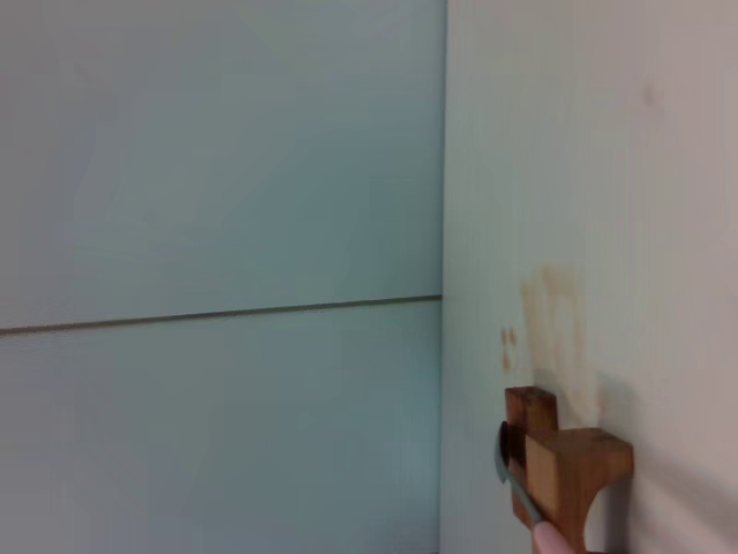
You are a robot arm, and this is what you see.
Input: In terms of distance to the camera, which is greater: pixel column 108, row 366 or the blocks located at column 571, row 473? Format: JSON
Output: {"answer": "pixel column 108, row 366"}
